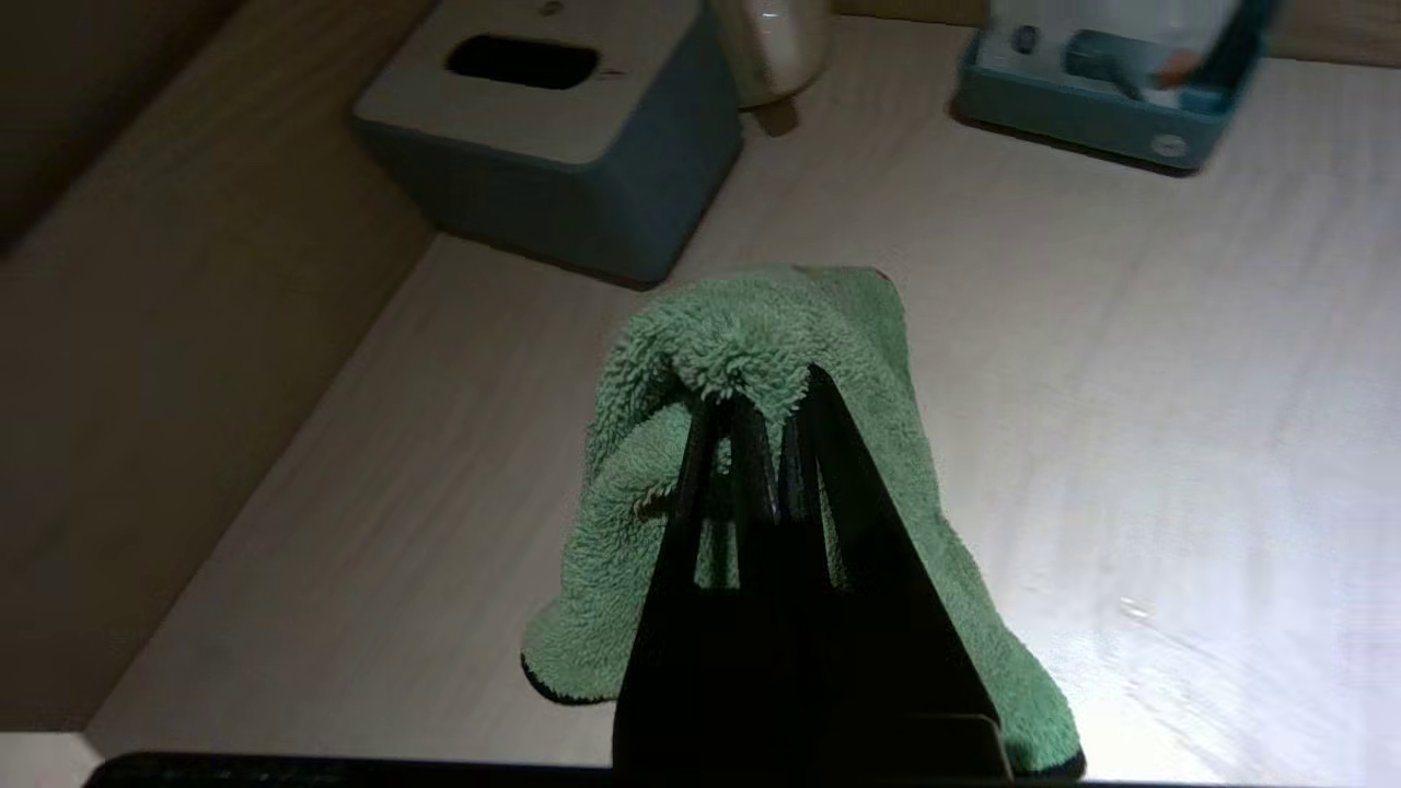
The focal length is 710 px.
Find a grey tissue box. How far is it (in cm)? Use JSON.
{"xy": [547, 122], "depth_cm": 31.3}
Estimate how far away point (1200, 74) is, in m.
0.31
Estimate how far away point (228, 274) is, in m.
0.33
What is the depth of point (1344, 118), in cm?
31.7
